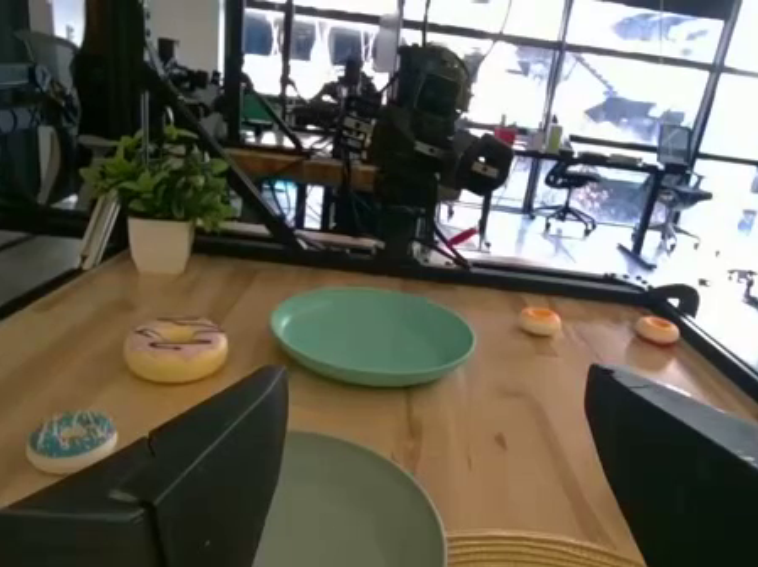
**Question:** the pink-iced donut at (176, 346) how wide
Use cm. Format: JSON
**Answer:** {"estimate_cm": 7.8}

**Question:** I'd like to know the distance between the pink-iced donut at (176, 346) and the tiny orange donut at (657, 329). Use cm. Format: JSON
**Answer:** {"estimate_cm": 52.6}

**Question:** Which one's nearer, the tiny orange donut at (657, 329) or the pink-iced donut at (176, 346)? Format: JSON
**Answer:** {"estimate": "pink-iced donut"}

